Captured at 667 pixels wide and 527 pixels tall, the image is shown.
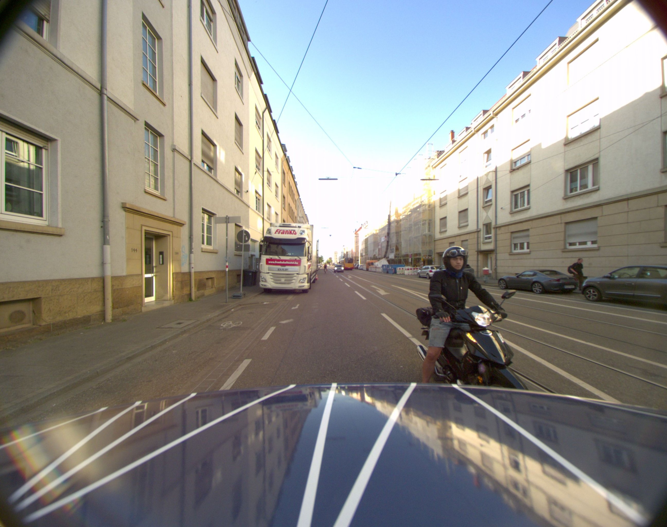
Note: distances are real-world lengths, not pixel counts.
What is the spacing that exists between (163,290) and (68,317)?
121 inches

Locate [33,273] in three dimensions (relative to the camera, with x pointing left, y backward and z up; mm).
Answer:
(5466, -4245, -132)

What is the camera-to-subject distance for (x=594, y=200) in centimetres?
1280

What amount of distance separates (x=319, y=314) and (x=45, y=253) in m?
6.25

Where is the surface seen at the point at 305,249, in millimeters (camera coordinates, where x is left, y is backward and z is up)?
(1481, -11746, 843)

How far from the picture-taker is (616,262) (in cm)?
1183

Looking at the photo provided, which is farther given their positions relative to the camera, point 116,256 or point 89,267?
point 116,256

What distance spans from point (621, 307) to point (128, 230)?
1691cm

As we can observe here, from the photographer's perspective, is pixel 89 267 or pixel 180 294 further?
pixel 180 294

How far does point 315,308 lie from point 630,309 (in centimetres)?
1157

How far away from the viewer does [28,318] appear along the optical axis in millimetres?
4250

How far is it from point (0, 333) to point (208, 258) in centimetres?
690

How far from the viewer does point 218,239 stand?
38.3 ft

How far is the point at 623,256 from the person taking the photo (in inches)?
454

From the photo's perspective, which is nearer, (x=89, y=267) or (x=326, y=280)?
(x=89, y=267)

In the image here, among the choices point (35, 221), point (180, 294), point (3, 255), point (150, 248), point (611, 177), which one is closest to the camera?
point (3, 255)

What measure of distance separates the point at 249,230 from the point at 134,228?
10070 millimetres

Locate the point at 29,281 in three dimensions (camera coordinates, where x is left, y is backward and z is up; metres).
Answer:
(5.47, -4.20, -0.28)

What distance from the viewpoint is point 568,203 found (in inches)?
557

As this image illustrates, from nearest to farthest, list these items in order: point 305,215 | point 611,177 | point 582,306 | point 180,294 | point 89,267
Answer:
1. point 89,267
2. point 180,294
3. point 582,306
4. point 611,177
5. point 305,215

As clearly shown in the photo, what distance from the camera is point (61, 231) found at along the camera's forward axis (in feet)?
15.4

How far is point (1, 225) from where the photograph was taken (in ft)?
13.0

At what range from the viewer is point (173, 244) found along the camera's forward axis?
8131 millimetres
